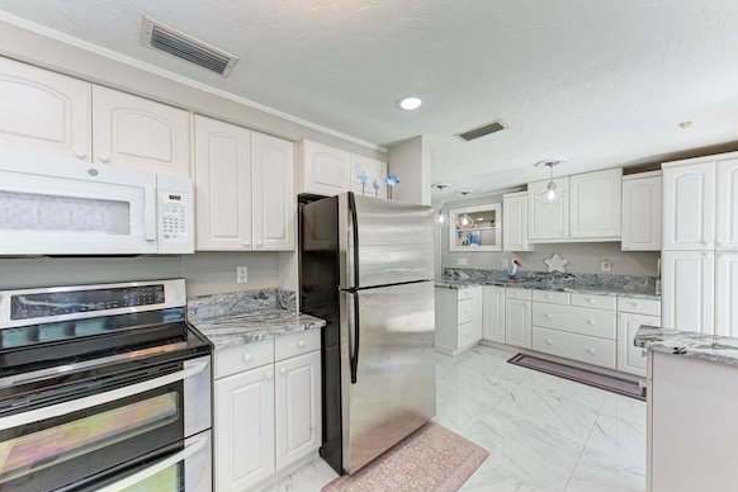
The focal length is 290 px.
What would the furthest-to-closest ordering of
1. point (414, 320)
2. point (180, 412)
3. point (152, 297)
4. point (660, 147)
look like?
point (660, 147), point (414, 320), point (152, 297), point (180, 412)

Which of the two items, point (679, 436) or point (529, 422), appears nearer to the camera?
point (679, 436)

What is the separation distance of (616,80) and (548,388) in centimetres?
266

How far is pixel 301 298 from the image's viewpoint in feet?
6.85

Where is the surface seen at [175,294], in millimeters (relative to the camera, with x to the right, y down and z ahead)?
(-1186, 301, 1701)

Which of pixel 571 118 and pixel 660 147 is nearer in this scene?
pixel 571 118

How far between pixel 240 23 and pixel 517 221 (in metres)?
4.00

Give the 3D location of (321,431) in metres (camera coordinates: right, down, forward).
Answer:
(-0.31, 1.21, 1.83)

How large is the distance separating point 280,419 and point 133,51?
2.06 m

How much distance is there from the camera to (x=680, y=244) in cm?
279

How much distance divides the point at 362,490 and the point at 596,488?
1352mm

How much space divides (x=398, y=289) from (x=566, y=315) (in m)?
2.65

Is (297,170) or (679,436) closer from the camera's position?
(679,436)

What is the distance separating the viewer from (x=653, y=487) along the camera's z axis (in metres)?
1.45

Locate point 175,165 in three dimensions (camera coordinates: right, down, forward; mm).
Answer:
(-1084, -447, 1569)

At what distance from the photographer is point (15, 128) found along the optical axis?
1.16 meters

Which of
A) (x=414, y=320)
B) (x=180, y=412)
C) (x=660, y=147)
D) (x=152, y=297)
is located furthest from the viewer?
(x=660, y=147)

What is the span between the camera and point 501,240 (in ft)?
14.8

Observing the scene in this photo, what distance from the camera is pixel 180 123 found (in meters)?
1.60

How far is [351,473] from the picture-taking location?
1704 mm

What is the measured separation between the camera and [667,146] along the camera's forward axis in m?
2.74

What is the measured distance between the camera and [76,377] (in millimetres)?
1024

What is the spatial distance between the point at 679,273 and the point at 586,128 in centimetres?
176
